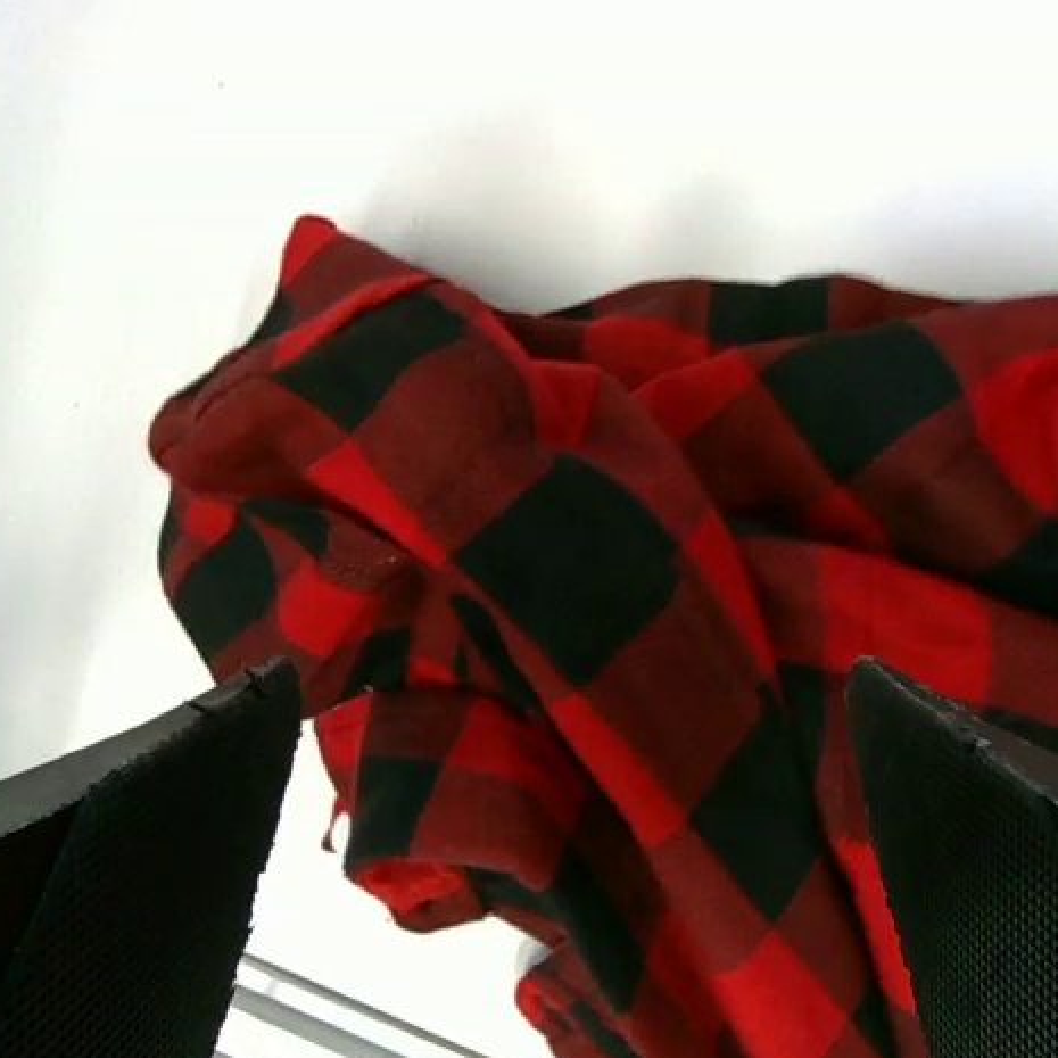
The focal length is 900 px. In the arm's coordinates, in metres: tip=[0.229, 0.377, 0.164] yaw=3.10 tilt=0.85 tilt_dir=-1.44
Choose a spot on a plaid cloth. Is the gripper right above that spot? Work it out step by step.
Plaid cloth: at (574, 558)
Going straight down, the gripper lands at: (606, 643)
Error right in the image ≈ -0.007 m
Error up in the image ≈ 0.018 m
Image right, in the arm's axes = (cos(yaw), sin(yaw)) = (cos(3.10), sin(3.10)) = (-0.999, 0.042)
Image up, in the arm's axes = (-sin(yaw), cos(yaw)) = (-0.042, -0.999)
Move = error right * image right + error up * image up = -0.007 * (-0.999, 0.042) + 0.018 * (-0.042, -0.999) = (0.006, -0.018) m
New position = tip + move = (0.229, 0.377) + (0.006, -0.018) = (0.235, 0.359) m
Length of the move = sqrt(0.006^2 + (-0.018)^2) = 0.019 m
Lined up (within 0.02 m)? 0.019 < 0.02, so yes
